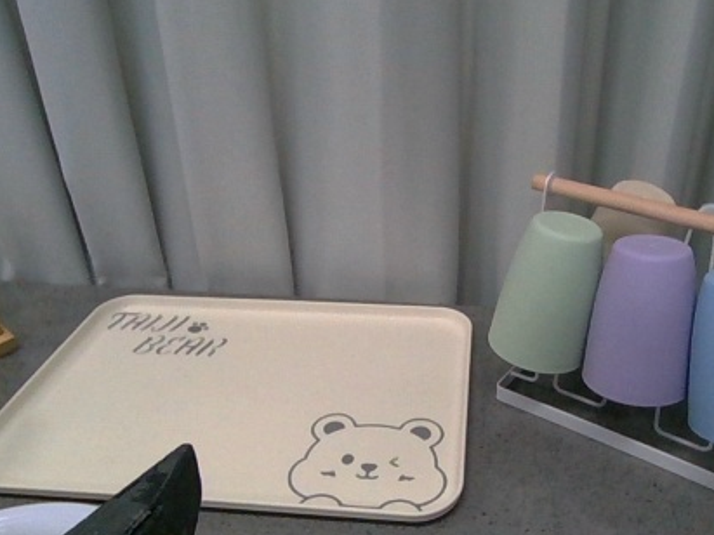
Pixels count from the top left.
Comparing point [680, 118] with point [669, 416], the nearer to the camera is point [669, 416].
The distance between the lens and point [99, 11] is 650 mm.
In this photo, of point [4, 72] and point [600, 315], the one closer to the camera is point [600, 315].
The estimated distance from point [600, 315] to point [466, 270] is 259 mm.
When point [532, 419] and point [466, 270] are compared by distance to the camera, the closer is point [532, 419].
